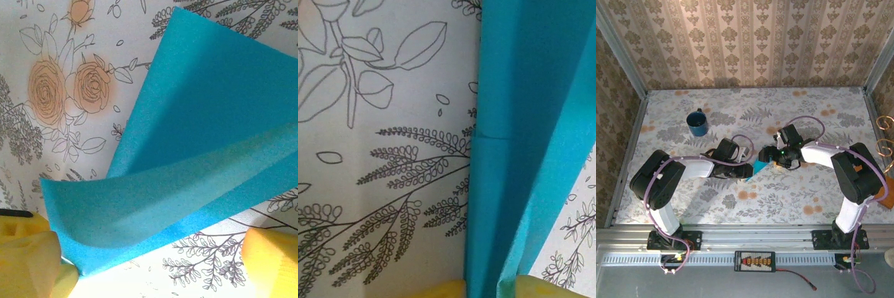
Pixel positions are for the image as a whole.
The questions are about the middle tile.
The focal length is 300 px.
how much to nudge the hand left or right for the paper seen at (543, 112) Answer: right 0.7 inches
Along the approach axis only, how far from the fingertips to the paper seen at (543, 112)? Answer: around 1.1 inches
